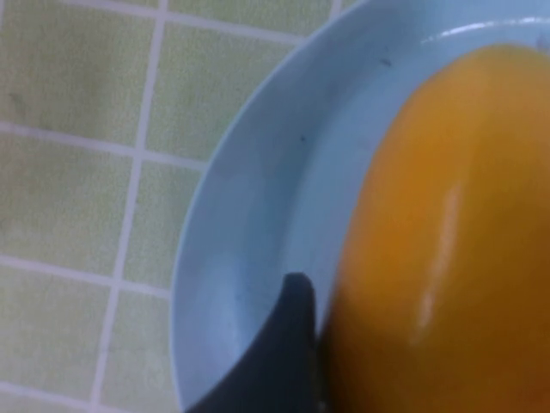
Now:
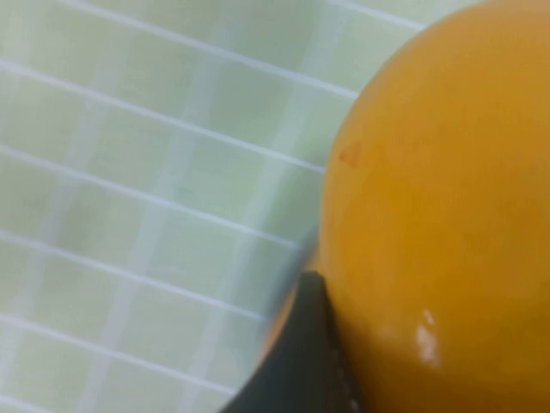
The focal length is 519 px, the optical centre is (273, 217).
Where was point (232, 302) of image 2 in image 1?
[142, 279]
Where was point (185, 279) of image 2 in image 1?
[67, 251]
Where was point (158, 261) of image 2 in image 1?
[25, 228]
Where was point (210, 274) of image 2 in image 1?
[105, 240]
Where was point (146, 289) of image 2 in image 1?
[12, 272]
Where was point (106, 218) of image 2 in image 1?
out of view
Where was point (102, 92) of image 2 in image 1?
out of view
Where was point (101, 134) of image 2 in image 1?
out of view
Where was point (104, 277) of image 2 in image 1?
out of view
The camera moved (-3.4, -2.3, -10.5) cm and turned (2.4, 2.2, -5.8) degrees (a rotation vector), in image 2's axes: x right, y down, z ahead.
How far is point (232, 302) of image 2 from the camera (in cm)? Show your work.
Match in image 1: (142, 279)
Lens distortion: small
Corrected for the turn = (142, 279) rotated by (-2.4, -2.2, 5.8) degrees = (113, 287)
Parallax in x = 113 − 232 = -119 px
Pixels from centre = 113 − 273 = -160 px
Depth = (focal length × move right − pixels from centre × move ahead) / parallax = (519 × (-3.4) − (-160) × (-10.5)) / (-119) = (-1764.6 − 1680) / (-119) = -3444.6 / (-119) = 28.9 cm
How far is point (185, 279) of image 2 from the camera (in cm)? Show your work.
Match in image 1: (67, 251)
Lens distortion: small
Corrected for the turn = (67, 251) rotated by (-2.4, -2.2, 5.8) degrees = (39, 251)
Parallax in x = 39 − 185 = -146 px
Pixels from centre = 39 − 273 = -234 px
Depth = (focal length × move right − pixels from centre × move ahead) / parallax = (519 × (-3.4) − (-234) × (-10.5)) / (-146) = (-1764.6 − 2457) / (-146) = -4221.6 / (-146) = 28.9 cm
